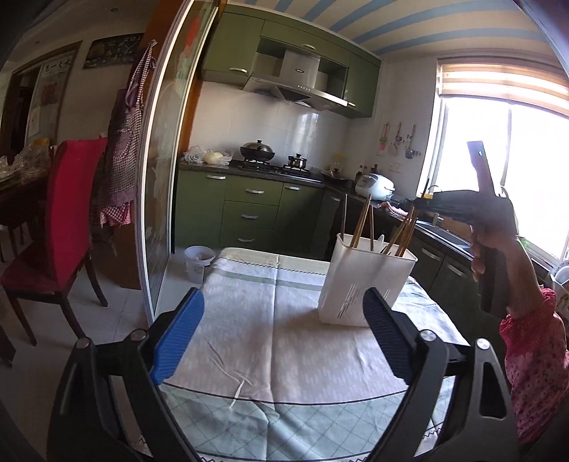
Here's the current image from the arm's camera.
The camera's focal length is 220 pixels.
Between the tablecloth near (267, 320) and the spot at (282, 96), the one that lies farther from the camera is the spot at (282, 96).
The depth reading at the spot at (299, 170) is 2.10 m.
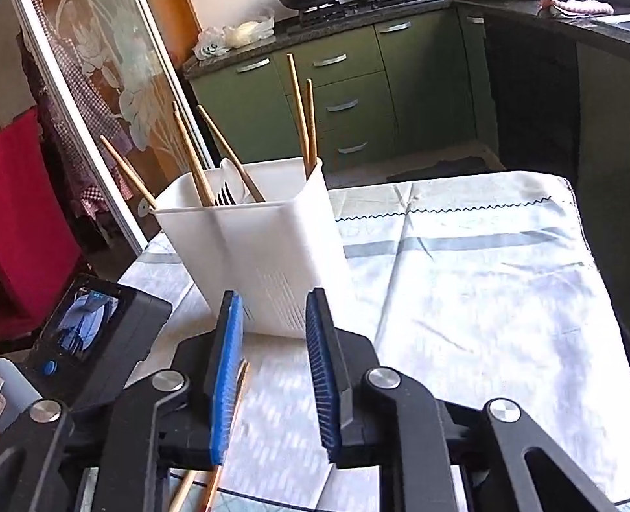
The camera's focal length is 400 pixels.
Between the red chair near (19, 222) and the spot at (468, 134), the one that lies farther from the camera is the spot at (468, 134).
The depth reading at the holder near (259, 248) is 0.30 m.
